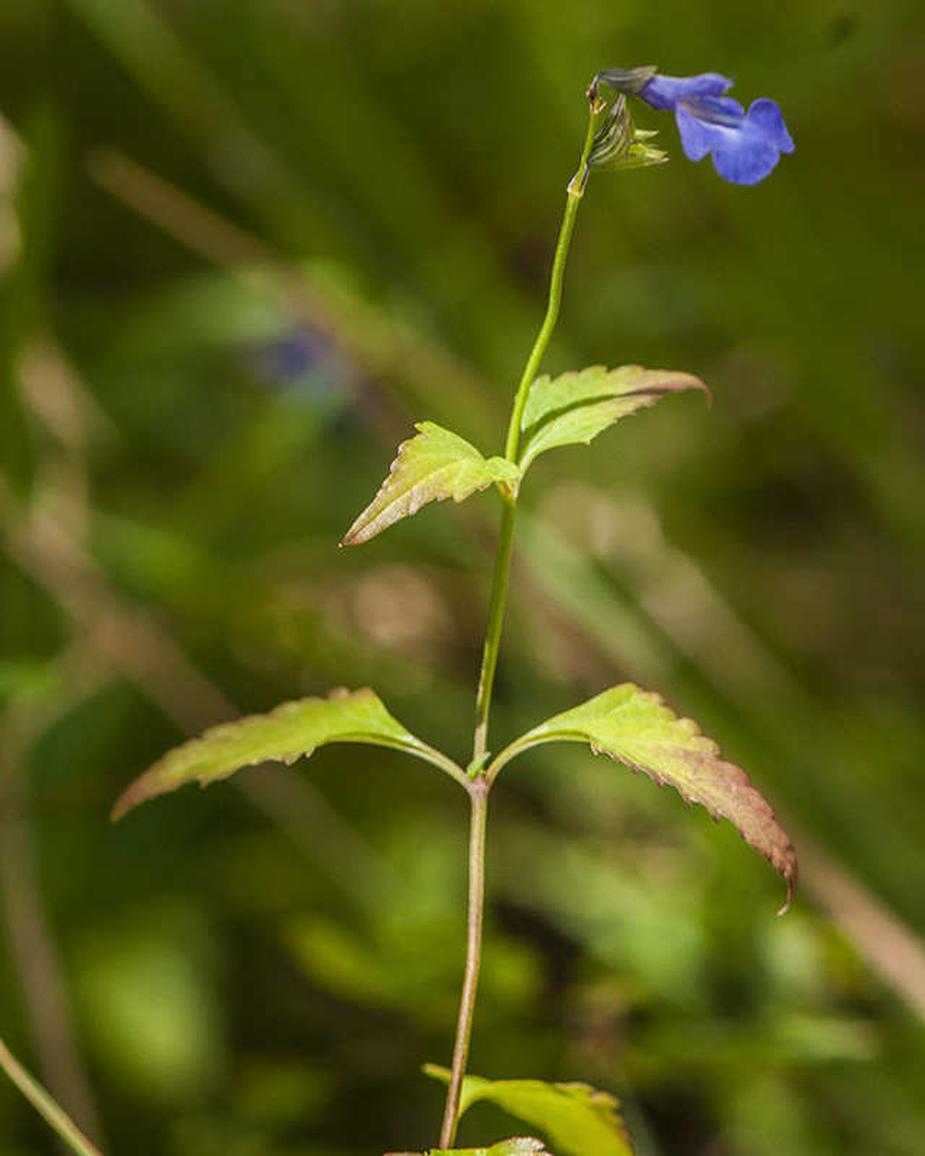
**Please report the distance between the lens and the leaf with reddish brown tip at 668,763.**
Roughly 163 millimeters

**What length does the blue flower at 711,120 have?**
Roughly 21 millimeters

